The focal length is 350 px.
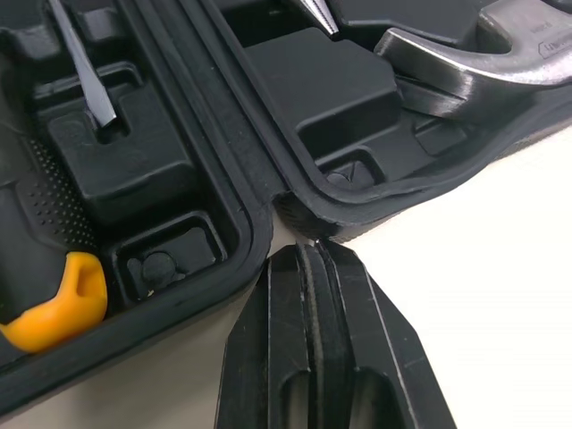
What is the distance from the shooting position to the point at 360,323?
0.062 metres

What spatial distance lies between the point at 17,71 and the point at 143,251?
0.223 feet

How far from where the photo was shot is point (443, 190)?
94mm

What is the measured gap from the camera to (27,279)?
0.076 metres

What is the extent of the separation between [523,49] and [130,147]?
0.123 meters

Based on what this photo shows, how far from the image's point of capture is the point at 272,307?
0.217 feet

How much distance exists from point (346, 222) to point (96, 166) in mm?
67

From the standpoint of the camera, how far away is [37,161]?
91 mm

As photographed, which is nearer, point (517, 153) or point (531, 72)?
point (531, 72)

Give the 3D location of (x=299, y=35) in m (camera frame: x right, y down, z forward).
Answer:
(0.005, -0.058, 0.112)

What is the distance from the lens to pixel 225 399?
54 millimetres

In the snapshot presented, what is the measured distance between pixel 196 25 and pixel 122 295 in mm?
82

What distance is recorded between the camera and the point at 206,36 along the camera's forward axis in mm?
105

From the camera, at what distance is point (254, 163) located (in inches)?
3.54

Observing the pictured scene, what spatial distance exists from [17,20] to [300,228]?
10.9 centimetres

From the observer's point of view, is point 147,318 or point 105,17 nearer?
point 147,318

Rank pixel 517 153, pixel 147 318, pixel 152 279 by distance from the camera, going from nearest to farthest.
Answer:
pixel 147 318 < pixel 152 279 < pixel 517 153

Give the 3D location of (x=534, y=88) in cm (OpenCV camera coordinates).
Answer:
(7.7, -3.9, 10.7)

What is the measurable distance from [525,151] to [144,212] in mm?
136

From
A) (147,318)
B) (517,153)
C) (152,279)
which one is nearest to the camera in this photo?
(147,318)

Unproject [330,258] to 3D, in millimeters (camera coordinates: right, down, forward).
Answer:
(10, 10, 82)

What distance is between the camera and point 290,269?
3.07 inches
